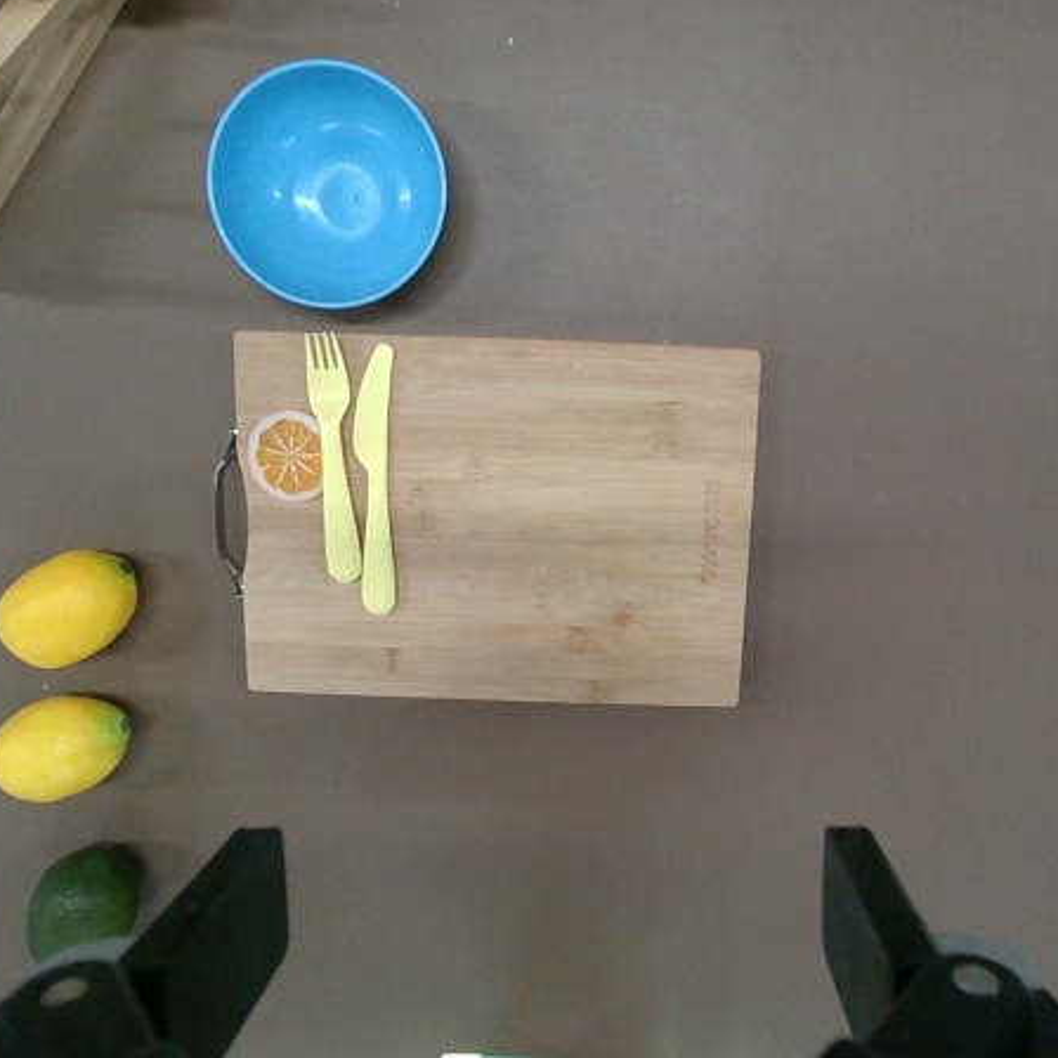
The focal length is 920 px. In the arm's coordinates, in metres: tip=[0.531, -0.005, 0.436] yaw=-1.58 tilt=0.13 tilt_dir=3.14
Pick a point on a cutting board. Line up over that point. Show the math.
Cutting board: at (572, 478)
Where the gripper would land: (597, 453)
Error right in the picture ≈ -0.016 m
Error up in the picture ≈ -0.016 m
Picture right, in the arm's axes = (cos(yaw), sin(yaw)) = (cos(-1.58), sin(-1.58)) = (-0.009, -1.000)
Picture up, in the arm's axes = (-sin(yaw), cos(yaw)) = (1.000, -0.009)
Move = error right × picture right + error up × picture up = -0.016 × (-0.009, -1.000) + (-0.016) × (1.000, -0.009) = (-0.016, 0.016) m
Target = tip + move = (0.531, -0.005) + (-0.016, 0.016) = (0.515, 0.011) m
Distance to move = √((-0.016)² + 0.016²) = 0.023 m
Lined up before the move (within 0.02 m)? 0.023 ≥ 0.02, so no
